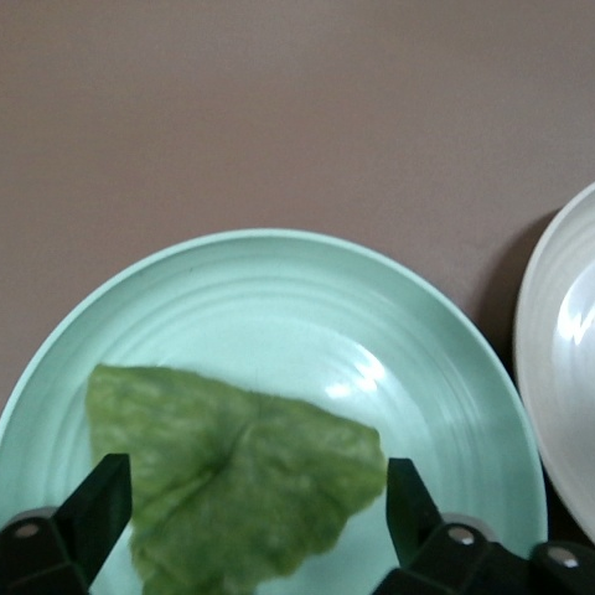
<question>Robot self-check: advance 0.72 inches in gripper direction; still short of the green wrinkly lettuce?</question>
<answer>no</answer>
